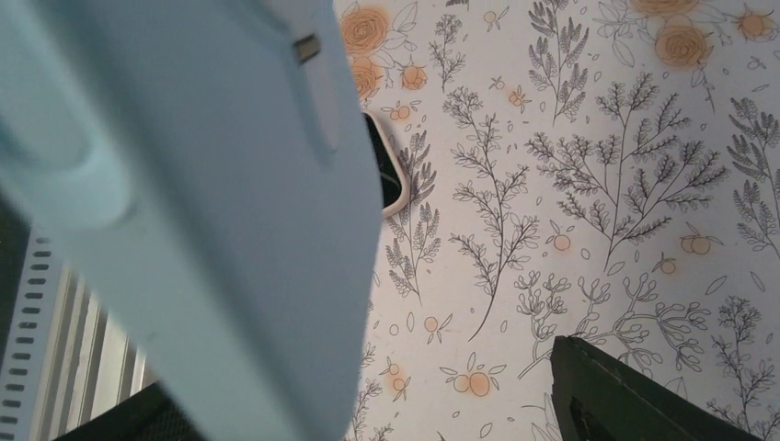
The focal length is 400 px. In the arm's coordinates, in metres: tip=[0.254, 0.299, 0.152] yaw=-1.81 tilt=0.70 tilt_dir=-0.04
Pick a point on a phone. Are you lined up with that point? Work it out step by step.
Phone: pixel (394, 179)
Spot straight below the gripper: (444, 338)
Error right in the picture ≈ -0.027 m
Error up in the picture ≈ 0.096 m
Picture right, in the arm's axes = (cos(yaw), sin(yaw)) = (cos(-1.81), sin(-1.81)) = (-0.237, -0.972)
Picture up, in the arm's axes = (-sin(yaw), cos(yaw)) = (0.972, -0.237)
Move = error right · picture right + error up · picture up = -0.027 · (-0.237, -0.972) + 0.096 · (0.972, -0.237) = (0.100, 0.003) m
New position = tip + move = (0.254, 0.299) + (0.100, 0.003) = (0.354, 0.302) m
Distance to move = √(0.100² + 0.003²) = 0.100 m
Lined up (within 0.02 m)? 0.100 ≥ 0.02, so no
